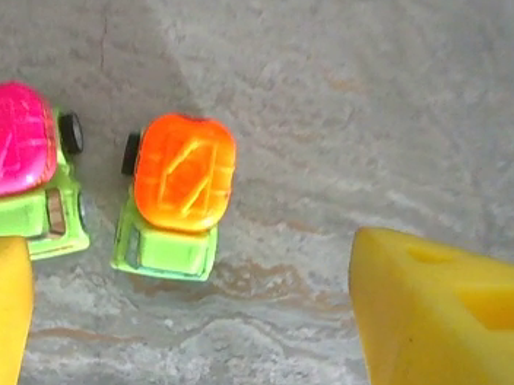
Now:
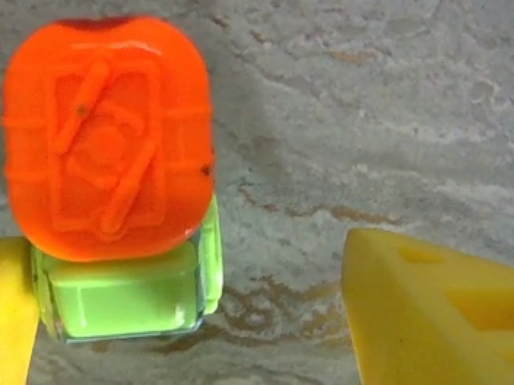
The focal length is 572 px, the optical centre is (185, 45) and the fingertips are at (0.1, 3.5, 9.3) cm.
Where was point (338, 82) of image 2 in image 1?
[295, 151]
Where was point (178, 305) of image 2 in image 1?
[198, 261]
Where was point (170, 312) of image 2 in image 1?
[193, 264]
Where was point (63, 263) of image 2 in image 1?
[152, 225]
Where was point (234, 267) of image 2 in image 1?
[230, 252]
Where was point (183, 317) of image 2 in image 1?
[198, 268]
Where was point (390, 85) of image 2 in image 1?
[323, 155]
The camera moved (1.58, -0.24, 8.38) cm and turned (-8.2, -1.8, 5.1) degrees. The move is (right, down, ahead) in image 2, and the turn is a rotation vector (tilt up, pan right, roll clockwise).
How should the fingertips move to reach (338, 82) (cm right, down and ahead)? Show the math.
Same point in image 1: (295, 151)
Lens distortion: small
Corrected for the turn = (295, 151) rotated by (8.2, 1.8, -5.1) degrees = (317, 58)
Parallax in y = 58 - 82 = -24 px
Pixels from centre = 58 - 45 = 13 px
Depth = (focal length * move down - pixels from centre * move ahead) / parallax = (572 * (-0.24) - 13 * 8.38) / (-24) = (-137.28 - 108.94) / (-24) = -246.22 / (-24) = 10.3 cm
Right of the camera = (x - centre x) * depth / focal length = (338 - 185) * 10.3 / 572 = 2.8 cm
Down from the camera = (y - centre y) * depth / focal length = (82 - 45) * 10.3 / 572 = 0.7 cm
Offset = (right, down, depth) - fingertips = (2.8, 0.7, 10.3) - (0.1, 3.5, 9.3) = (2.7, -2.8, 1.0) cm
Would the fingertips close on that exact spot? no
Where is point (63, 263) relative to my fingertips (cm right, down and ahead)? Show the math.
Same point in image 1: (152, 225)
Lens distortion: small
Corrected for the turn = (152, 225) rotated by (8.2, 1.8, -5.1) degrees = (183, 140)
Parallax in y = 140 - 263 = -123 px
Pixels from centre = 140 - 45 = 95 px
Depth = (focal length * move down - pixels from centre * move ahead) / parallax = (572 * (-0.24) - 95 * 8.38) / (-123) = (-137.28 - 796.1) / (-123) = -933.38 / (-123) = 7.6 cm
Right of the camera = (x - centre x) * depth / focal length = (63 - 185) * 7.6 / 572 = -1.6 cm
Down from the camera = (y - centre y) * depth / focal length = (263 - 45) * 7.6 / 572 = 2.9 cm
Offset = (right, down, depth) - fingertips = (-1.6, 2.9, 7.6) - (0.1, 3.5, 9.3) = (-1.7, -0.6, -1.7) cm
Would the fingertips close on that exact spot? maybe
